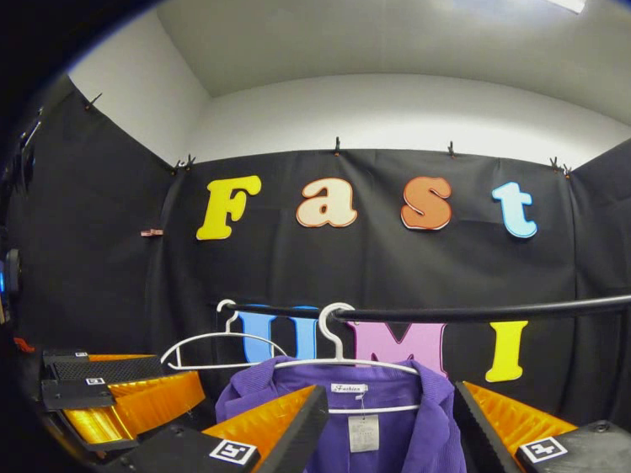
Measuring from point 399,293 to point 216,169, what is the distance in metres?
1.027

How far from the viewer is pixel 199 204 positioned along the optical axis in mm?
1139

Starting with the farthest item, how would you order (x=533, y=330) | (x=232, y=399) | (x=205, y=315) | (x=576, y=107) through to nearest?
(x=576, y=107) → (x=205, y=315) → (x=533, y=330) → (x=232, y=399)

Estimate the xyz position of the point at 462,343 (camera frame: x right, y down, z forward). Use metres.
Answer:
(0.453, 0.389, 0.694)

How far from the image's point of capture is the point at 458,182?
94.4 cm

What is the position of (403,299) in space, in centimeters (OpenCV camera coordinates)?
(28.4, 23.2, 81.5)

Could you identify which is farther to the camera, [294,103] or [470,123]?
[294,103]

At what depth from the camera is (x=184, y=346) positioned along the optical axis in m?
0.948

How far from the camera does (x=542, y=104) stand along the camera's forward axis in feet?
4.722

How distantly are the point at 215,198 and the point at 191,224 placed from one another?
0.164 metres

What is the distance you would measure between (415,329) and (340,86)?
2029mm

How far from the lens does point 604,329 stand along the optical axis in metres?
0.465

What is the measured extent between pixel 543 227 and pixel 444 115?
3.851 feet

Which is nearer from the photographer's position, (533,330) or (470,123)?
(533,330)

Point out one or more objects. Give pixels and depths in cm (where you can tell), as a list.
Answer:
- empty hanger [217, 346]
- rail [488, 312]: 21.8 cm
- purple clothes [387, 451]: 28.9 cm

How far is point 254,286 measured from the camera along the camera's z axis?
951mm

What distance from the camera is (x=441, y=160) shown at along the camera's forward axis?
1.007 m

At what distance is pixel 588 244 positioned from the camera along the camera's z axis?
64.7cm
